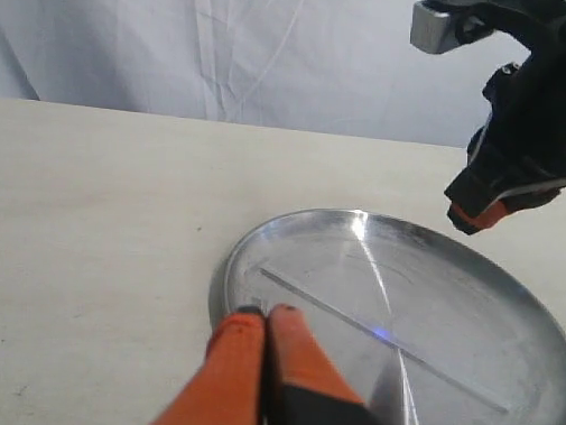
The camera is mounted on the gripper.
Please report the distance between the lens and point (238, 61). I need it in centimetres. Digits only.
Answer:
81.3
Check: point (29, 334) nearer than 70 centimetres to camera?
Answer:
yes
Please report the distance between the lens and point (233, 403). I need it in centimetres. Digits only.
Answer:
7.9
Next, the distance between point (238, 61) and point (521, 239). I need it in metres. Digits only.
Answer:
0.463
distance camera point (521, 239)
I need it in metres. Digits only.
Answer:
0.583
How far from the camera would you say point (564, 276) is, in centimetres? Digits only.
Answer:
53.8
